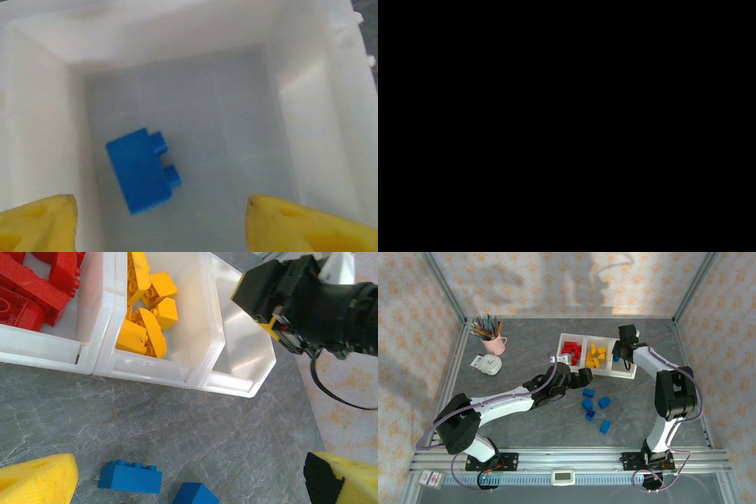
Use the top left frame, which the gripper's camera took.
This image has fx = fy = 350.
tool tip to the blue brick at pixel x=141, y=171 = 5.8 cm
